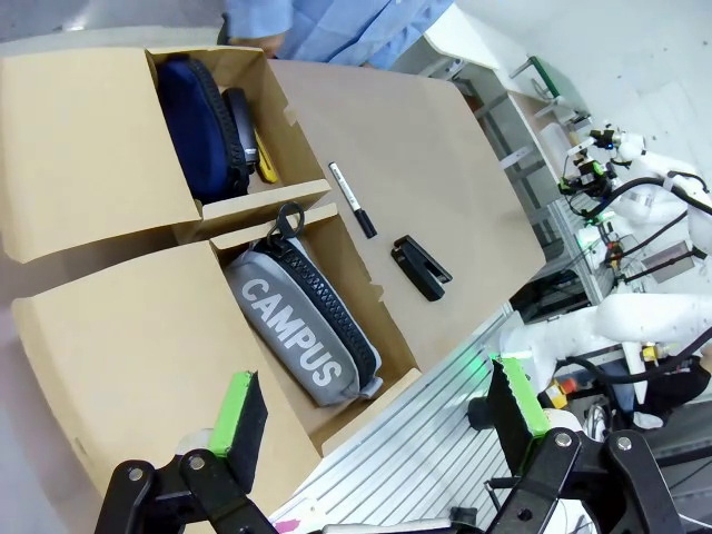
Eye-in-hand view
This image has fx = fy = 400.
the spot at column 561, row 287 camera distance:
2438 mm
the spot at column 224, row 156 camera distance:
414 mm
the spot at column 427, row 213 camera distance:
767 mm
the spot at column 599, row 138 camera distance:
1706 mm
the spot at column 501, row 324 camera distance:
1039 mm
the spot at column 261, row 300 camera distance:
419 mm
